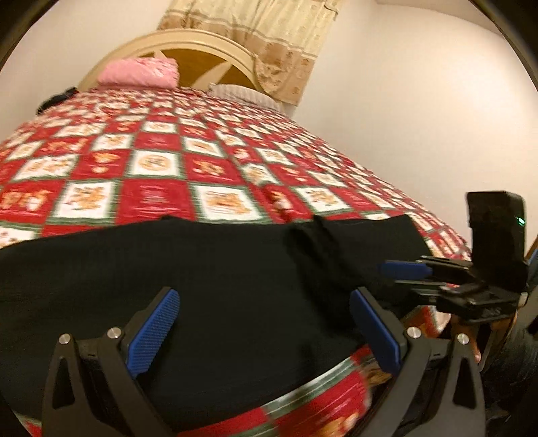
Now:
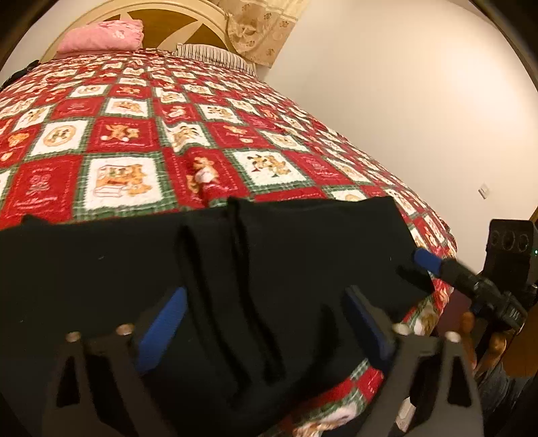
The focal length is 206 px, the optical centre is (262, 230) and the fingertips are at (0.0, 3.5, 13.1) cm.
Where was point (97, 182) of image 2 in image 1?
[208, 202]
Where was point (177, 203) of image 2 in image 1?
[273, 220]
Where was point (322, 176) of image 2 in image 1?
[359, 205]
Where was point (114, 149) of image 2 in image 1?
[210, 180]
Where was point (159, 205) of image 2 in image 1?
[261, 221]
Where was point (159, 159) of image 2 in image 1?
[248, 191]
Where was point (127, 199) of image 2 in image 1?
[237, 215]
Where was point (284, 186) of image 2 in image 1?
[336, 211]
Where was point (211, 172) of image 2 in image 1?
[287, 202]
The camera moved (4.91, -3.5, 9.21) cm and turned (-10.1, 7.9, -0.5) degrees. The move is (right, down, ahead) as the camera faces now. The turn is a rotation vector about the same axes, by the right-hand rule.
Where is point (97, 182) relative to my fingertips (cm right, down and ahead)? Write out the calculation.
Match in image 1: (208, 202)
Lens distortion: too large to triangulate
Depth by eye ≈ 13.9 cm
Right of the camera ≈ -15.0 cm
Down from the camera ≈ -4.3 cm
Offset = (right, down, depth) − fingertips = (-15.0, -4.3, 13.9) − (0.0, 3.5, 13.1) = (-15.0, -7.8, 0.8) cm
Between the fingers? no
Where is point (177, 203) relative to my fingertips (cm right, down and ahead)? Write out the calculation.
Match in image 1: (273, 220)
Lens distortion: too large to triangulate
Depth by eye ≈ 16.7 cm
Right of the camera ≈ -7.4 cm
Down from the camera ≈ -2.3 cm
Offset = (right, down, depth) − fingertips = (-7.4, -2.3, 16.7) − (0.0, 3.5, 13.1) = (-7.4, -5.8, 3.6) cm
Between the fingers? no
